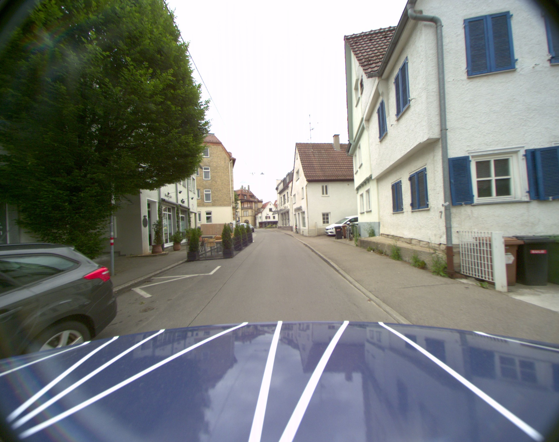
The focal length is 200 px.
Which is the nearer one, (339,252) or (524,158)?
(524,158)

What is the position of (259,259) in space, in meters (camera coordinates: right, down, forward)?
(-0.94, 1.62, 8.63)

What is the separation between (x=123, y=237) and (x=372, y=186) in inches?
484

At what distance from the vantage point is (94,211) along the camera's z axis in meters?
5.72

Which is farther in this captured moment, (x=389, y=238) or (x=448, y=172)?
(x=389, y=238)

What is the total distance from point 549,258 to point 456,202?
67.6 inches

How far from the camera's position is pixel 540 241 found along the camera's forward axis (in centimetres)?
397

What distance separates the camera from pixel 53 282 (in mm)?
2219

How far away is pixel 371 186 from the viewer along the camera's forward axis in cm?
1006

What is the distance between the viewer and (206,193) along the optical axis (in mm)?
29569

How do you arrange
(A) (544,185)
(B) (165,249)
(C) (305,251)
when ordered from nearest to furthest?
1. (A) (544,185)
2. (C) (305,251)
3. (B) (165,249)

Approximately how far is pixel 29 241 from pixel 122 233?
4090 millimetres

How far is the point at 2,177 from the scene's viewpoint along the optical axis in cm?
478

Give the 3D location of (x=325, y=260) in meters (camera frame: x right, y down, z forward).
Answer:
(1.73, 1.44, 7.54)

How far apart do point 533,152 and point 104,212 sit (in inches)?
424

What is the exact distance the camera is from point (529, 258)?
358 cm

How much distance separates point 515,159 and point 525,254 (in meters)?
2.00

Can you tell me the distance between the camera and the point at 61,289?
2.22 meters

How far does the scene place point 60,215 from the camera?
5.49 metres

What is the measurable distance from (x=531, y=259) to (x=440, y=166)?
2.33 meters

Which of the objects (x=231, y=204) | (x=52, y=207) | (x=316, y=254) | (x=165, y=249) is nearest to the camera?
(x=52, y=207)

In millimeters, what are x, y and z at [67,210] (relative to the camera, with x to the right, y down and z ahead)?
(-6007, -366, 5542)

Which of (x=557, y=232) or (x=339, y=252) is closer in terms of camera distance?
(x=557, y=232)
